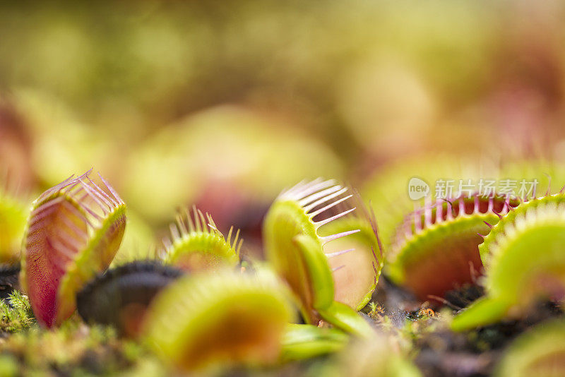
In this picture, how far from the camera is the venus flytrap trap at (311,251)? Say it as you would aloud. eleven centimetres
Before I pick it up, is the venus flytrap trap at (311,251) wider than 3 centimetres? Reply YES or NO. NO
